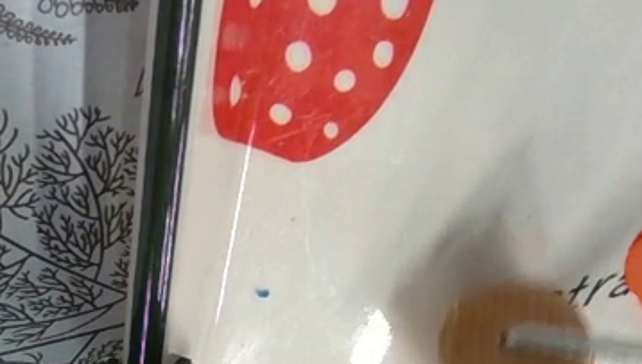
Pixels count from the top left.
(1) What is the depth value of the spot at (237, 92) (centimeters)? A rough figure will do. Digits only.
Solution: 12
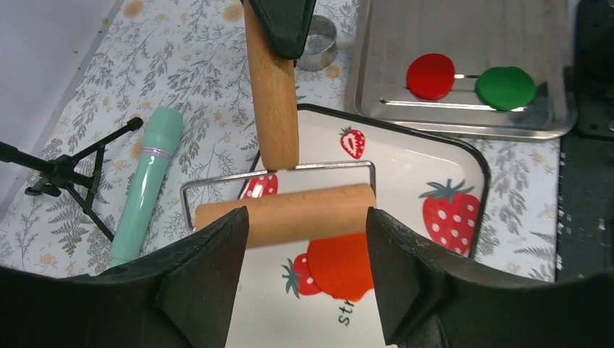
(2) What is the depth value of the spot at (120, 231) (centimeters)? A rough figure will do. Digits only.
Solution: 38
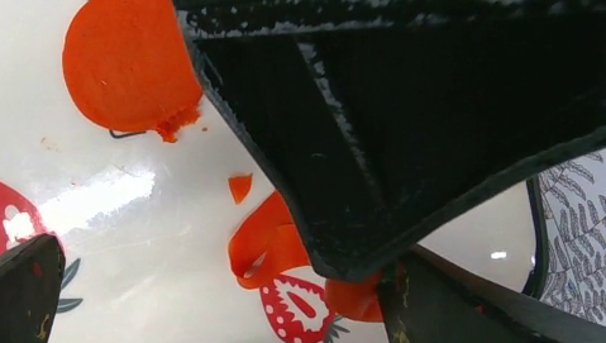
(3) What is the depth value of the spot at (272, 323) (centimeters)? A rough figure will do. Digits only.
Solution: 25
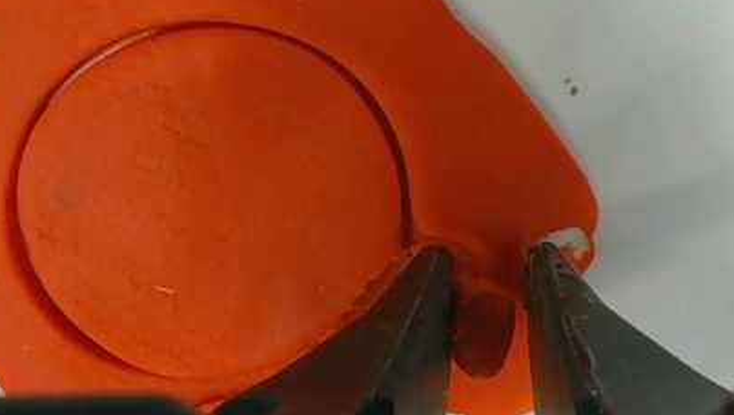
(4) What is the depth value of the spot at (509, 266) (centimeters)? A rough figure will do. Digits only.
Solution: 15
